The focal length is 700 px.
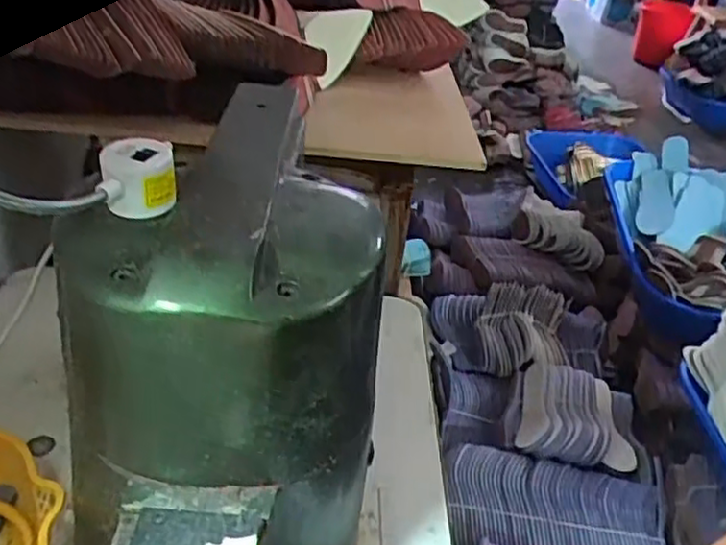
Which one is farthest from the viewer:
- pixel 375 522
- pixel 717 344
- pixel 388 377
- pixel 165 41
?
pixel 717 344

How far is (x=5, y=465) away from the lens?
572mm

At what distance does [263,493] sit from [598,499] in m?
1.034

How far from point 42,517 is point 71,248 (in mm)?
253

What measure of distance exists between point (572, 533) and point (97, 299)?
1090 mm

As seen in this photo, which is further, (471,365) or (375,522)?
(471,365)

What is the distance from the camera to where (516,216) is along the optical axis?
6.930ft

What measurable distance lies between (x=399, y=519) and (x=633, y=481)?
2.792 feet

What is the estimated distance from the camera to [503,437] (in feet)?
4.761

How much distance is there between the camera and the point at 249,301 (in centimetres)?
36.7

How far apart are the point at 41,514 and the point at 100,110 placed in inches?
19.27

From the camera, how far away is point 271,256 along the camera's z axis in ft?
1.286

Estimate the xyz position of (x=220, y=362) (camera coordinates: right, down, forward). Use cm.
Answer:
(-7.7, 4.9, 37.9)

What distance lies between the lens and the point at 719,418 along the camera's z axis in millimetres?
1153

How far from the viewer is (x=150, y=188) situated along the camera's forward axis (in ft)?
1.290

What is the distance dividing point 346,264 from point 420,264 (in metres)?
0.984

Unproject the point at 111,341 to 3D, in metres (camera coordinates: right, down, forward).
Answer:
(-0.137, 0.037, 0.382)

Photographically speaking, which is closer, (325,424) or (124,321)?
(124,321)

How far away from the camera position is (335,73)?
3.484 feet

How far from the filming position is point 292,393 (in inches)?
15.80

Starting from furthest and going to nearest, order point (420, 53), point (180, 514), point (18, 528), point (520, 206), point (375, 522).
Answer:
point (520, 206), point (420, 53), point (375, 522), point (18, 528), point (180, 514)

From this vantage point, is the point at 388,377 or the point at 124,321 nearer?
the point at 124,321

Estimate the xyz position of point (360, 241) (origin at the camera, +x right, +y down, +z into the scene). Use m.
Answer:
(-0.002, -0.020, 0.448)
